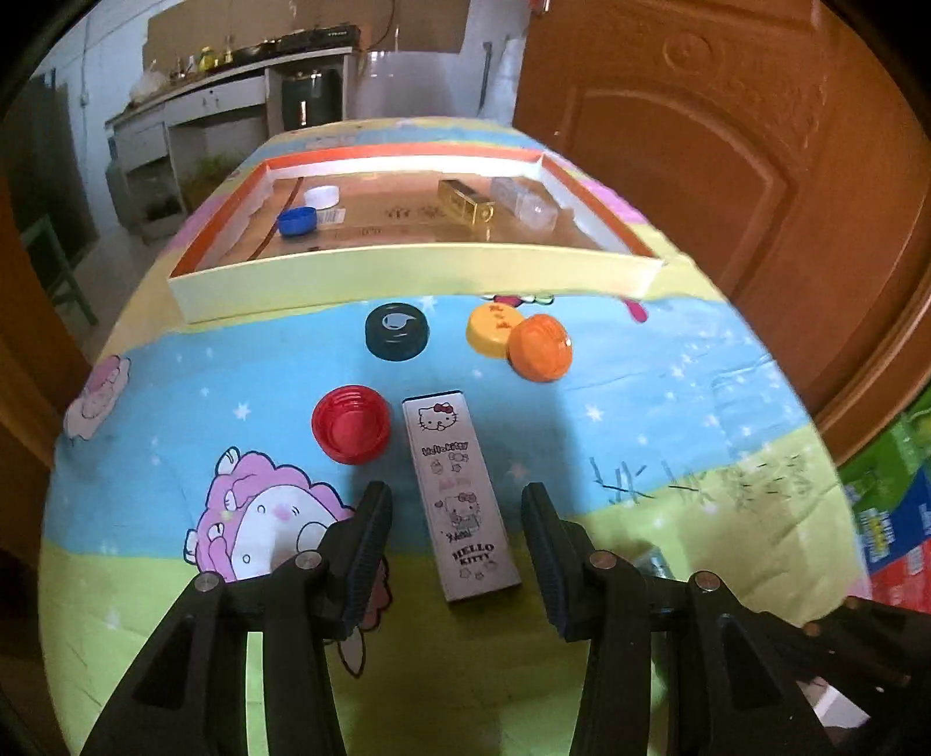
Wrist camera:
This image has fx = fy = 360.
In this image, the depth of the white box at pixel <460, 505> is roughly 11.7 cm.
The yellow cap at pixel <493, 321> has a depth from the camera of 17.1 cm.
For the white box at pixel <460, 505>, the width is 2.4 cm.
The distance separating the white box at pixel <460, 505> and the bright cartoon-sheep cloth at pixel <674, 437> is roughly 11.3 cm.
